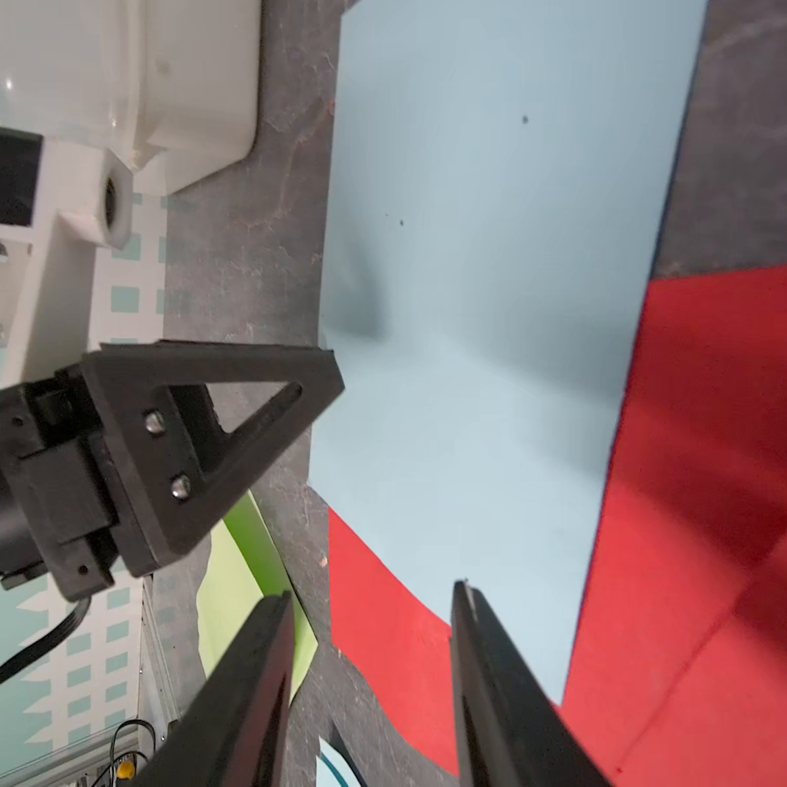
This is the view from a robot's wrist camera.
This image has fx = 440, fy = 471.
Along the approach direction, how far must the gripper still advance to reach the red paper seen at (767, 475)?
Answer: 0.3 inches
Along the approach direction, how far must the gripper still advance to reach the white lidded box seen at (154, 79)?
(A) 2.3 inches
(B) 8.3 inches
(C) 15.7 inches
(D) 4.4 inches
Answer: (B) 8.3 inches
gripper to the white lidded box seen at (154, 79): go left or go right?
(A) left
(B) right
Answer: (A) left
do i go right to grab the red paper seen at (767, 475)?
(A) No
(B) Yes
Answer: (B) Yes
What's the image-vertical offset of the red paper seen at (767, 475) from the gripper's line in the wrist camera?
(A) 1.3 inches down
(B) 1.3 inches up
Answer: (B) 1.3 inches up
Is moving up or moving down in the wrist cam view what aims the gripper at the white lidded box seen at (154, 79)?
(A) up
(B) down
Answer: (A) up
